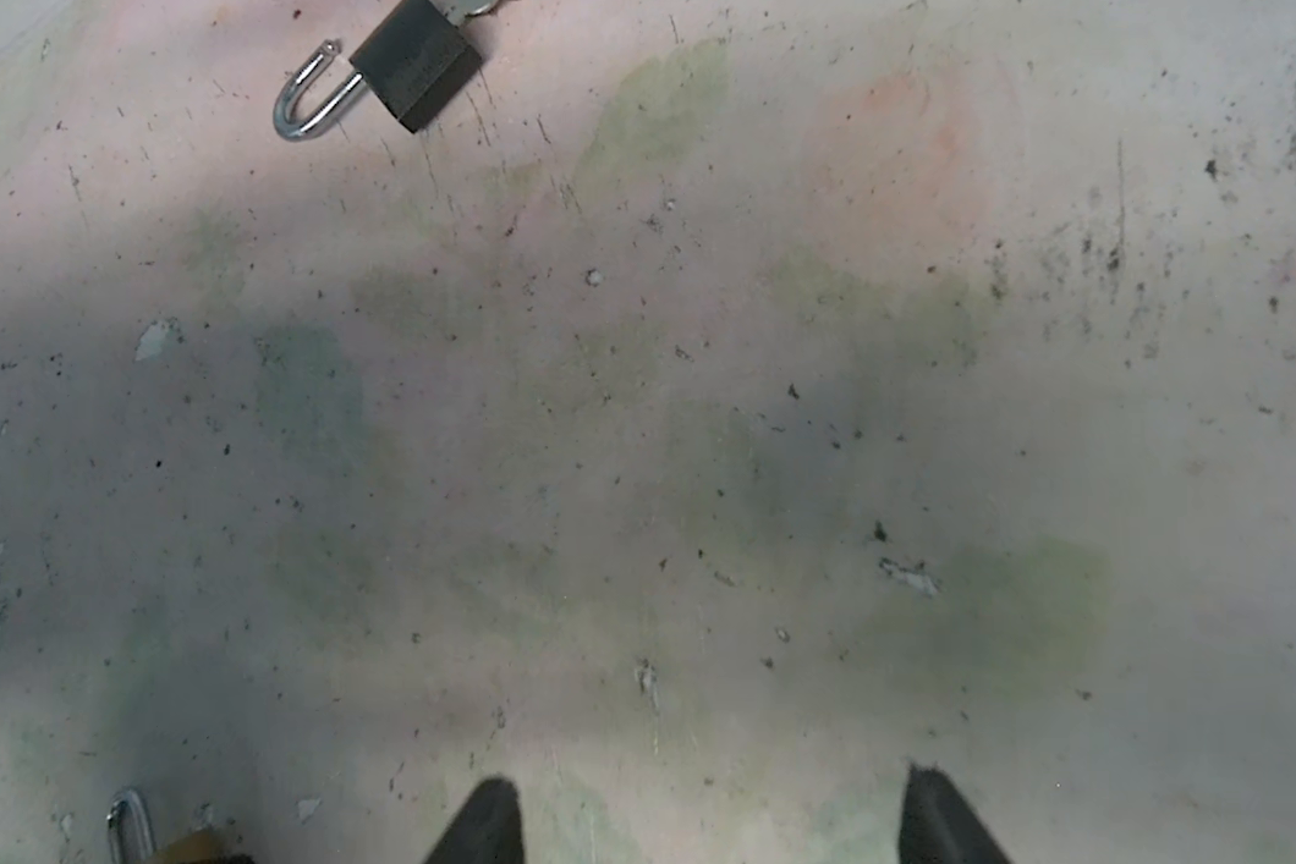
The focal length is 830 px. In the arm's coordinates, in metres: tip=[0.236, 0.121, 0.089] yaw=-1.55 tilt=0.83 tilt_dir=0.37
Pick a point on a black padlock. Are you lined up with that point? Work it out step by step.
Black padlock: at (413, 62)
Going straight down, the gripper lands at: (828, 733)
Error right in the picture: about -0.103 m
Error up in the picture: about 0.157 m
Picture right, in the arm's axes = (cos(yaw), sin(yaw)) = (cos(-1.55), sin(-1.55)) = (0.021, -1.000)
Picture up, in the arm's axes = (-sin(yaw), cos(yaw)) = (1.000, 0.021)
Move = error right * picture right + error up * picture up = -0.103 * (0.021, -1.000) + 0.157 * (1.000, 0.021) = (0.155, 0.106) m
New position = tip + move = (0.236, 0.121) + (0.155, 0.106) = (0.391, 0.227) m
Length of the move = sqrt(0.155^2 + 0.106^2) = 0.188 m
Lined up (within 0.02 m)? 0.188 >= 0.02, so no
